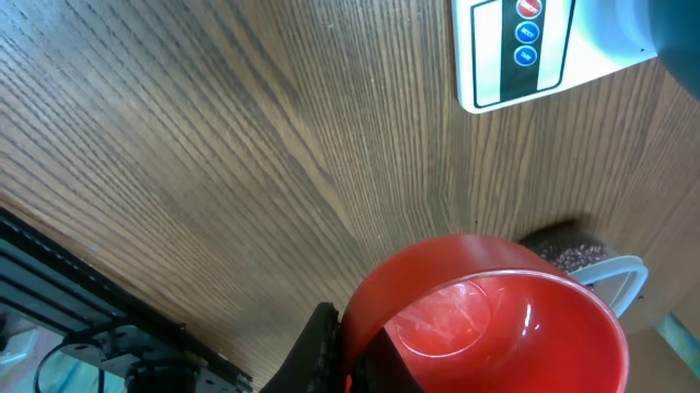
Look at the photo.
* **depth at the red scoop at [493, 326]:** 4.0 in
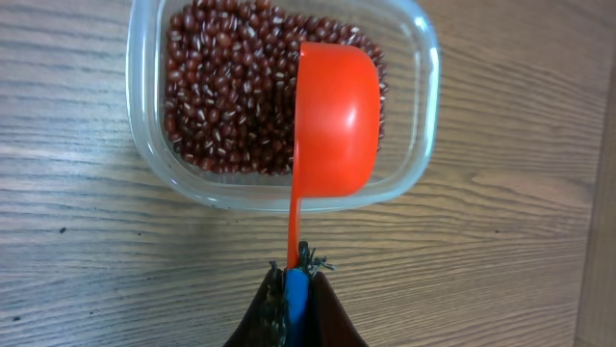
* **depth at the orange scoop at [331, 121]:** 4.0 in
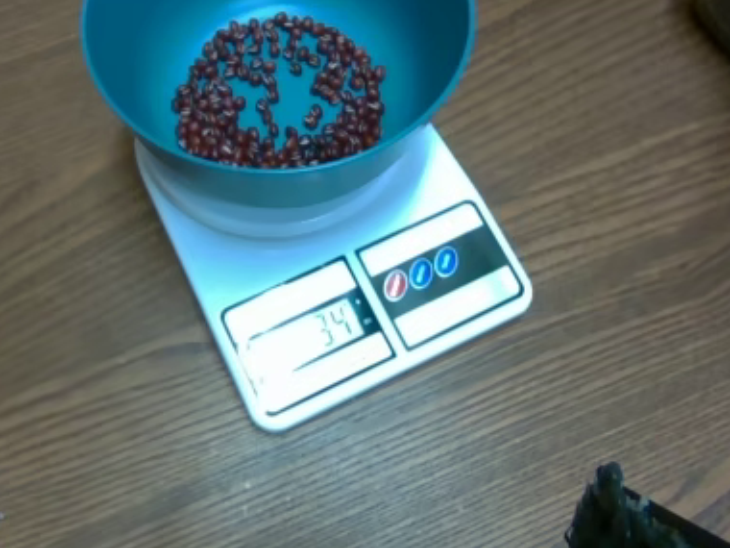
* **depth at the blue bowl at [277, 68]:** 12.8 in
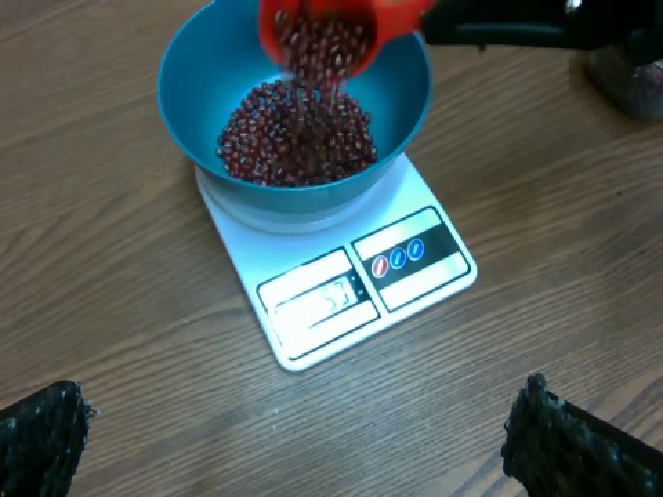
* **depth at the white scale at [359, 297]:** 12.0 in
